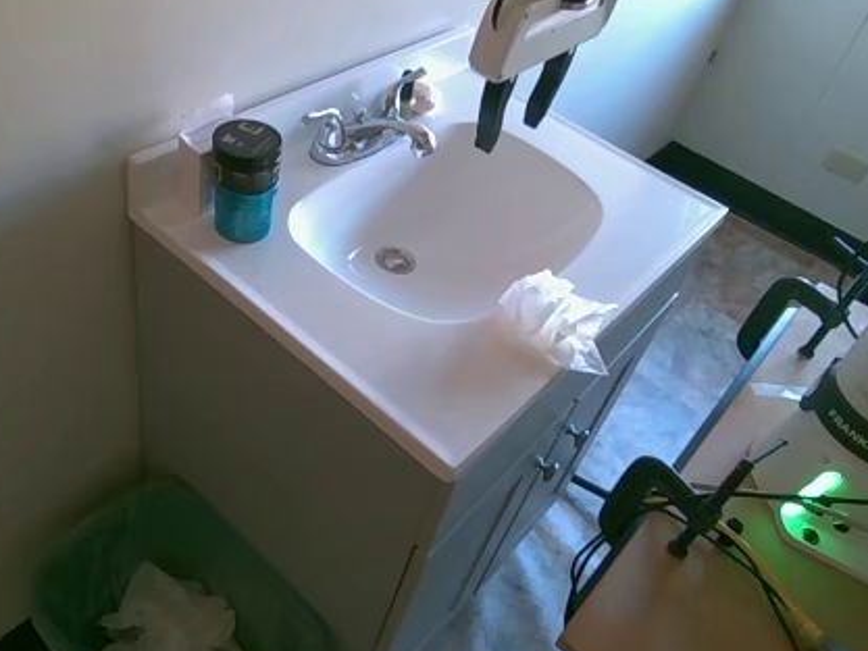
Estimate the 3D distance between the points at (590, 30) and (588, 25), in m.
0.010
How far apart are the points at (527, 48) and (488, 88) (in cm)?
5.9
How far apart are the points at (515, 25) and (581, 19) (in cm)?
12.6
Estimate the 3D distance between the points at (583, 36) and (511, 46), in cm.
14.2
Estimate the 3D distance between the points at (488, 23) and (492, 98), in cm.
9.2
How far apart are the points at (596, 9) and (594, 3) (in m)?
0.008
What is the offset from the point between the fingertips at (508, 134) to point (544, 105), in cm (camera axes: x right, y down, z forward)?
3.8, -3.1, 0.3
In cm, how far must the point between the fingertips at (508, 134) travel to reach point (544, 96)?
5.4
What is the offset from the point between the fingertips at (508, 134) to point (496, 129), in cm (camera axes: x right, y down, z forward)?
-2.4, 0.5, -5.5
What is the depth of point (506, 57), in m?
0.722
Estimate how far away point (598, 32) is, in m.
0.837
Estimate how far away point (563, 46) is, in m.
0.795
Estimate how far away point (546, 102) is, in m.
0.867
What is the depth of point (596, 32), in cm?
83.3
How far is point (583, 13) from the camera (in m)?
0.789
